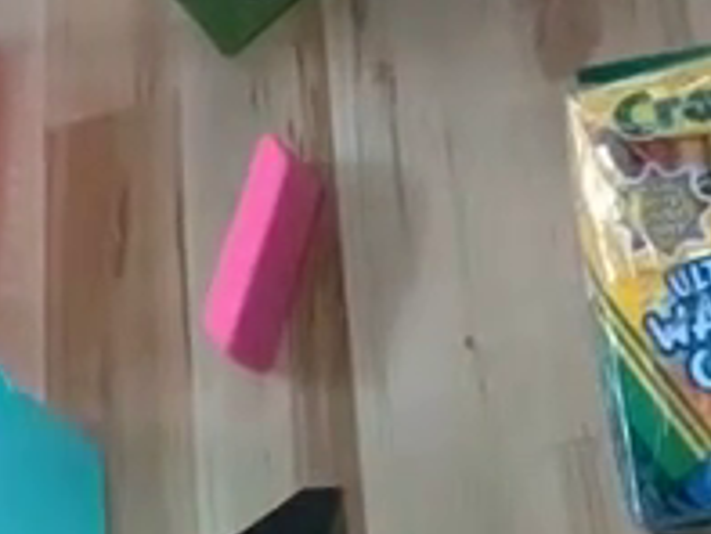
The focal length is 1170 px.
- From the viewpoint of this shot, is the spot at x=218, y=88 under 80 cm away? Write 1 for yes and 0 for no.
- 1
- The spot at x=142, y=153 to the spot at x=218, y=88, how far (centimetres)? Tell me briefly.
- Estimated: 2.8 cm.
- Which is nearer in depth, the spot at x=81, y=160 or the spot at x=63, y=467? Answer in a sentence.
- I'd say the spot at x=63, y=467.
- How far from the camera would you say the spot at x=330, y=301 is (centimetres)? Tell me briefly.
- Roughly 29.9 cm.
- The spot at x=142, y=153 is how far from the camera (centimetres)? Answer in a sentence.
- The spot at x=142, y=153 sits about 33.6 cm away.
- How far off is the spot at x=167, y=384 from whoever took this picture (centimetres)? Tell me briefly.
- Approximately 30.8 cm.
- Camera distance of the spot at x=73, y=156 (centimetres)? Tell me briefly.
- 34.4 cm, roughly.
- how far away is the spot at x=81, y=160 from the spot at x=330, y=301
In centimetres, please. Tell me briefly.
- roughly 9.2 cm
